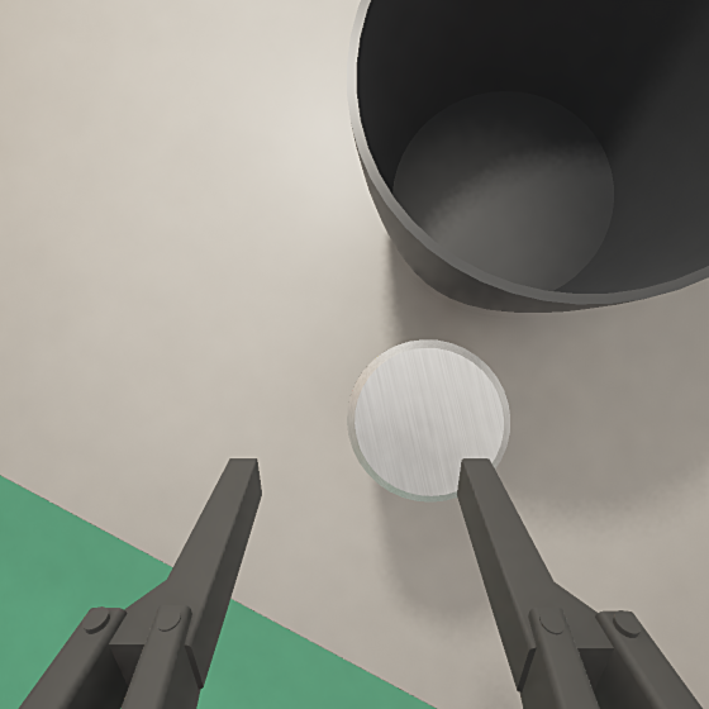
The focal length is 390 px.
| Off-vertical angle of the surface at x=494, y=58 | 11° |
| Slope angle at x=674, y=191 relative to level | 80° |
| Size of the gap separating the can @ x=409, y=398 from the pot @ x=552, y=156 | 2.6cm |
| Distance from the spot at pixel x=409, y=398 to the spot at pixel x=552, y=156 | 21.9cm |
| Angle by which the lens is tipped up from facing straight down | 5° |
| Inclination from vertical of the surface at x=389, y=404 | 90° |
